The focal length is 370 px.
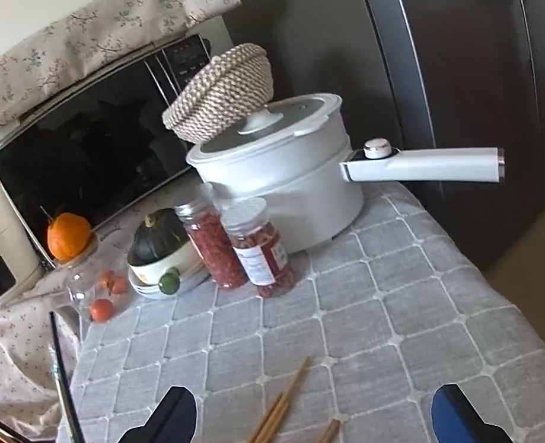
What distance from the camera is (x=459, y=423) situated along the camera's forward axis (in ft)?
0.252

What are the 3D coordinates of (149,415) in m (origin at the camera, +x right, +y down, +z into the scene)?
(-0.149, 0.215, 0.363)

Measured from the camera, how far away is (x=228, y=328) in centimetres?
44.2

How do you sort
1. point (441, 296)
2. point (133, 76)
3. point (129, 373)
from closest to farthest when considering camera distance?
point (441, 296) → point (129, 373) → point (133, 76)

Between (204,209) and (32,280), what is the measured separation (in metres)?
0.478

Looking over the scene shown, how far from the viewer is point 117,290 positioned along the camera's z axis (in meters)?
0.611

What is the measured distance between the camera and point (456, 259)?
1.263ft

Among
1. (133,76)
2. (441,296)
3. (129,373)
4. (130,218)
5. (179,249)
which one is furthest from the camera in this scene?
(130,218)

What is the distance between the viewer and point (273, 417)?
30.2cm

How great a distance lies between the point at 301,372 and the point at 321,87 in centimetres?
56.2

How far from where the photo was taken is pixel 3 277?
1.964ft

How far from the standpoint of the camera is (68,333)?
2.059 ft

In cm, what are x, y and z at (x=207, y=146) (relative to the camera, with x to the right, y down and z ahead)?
(-9.5, -11.1, 51.9)

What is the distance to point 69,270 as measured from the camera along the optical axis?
21.63 inches

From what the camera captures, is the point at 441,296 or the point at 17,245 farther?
the point at 17,245

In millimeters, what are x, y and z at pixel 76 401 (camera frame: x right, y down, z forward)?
(-292, 238, 426)

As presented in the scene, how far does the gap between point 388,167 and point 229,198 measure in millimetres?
203

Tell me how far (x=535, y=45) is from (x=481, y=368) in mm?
776

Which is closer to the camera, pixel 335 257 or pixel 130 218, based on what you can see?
pixel 335 257

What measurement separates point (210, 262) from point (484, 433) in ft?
1.453

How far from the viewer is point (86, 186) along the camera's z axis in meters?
0.606

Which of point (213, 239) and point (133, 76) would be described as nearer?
point (213, 239)

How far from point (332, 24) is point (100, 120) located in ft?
1.411
